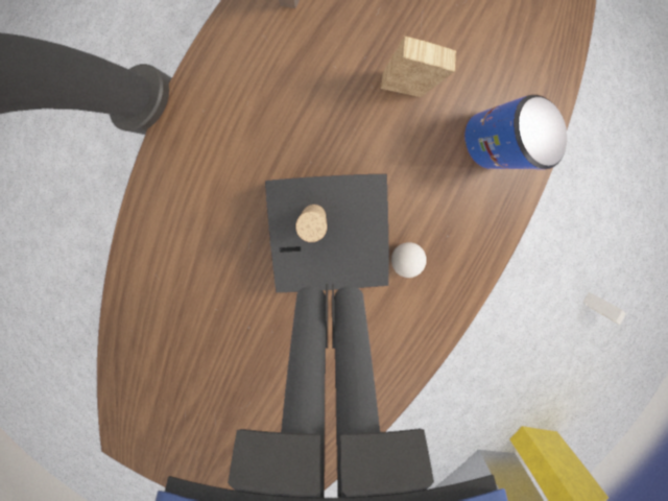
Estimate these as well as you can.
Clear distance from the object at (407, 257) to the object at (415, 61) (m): 0.172
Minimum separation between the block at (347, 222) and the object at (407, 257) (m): 0.011
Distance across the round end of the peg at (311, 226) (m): 0.023
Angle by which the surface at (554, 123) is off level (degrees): 0
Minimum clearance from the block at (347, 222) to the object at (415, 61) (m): 0.102
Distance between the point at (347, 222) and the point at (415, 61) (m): 0.164
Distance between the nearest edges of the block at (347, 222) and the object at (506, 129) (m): 0.118
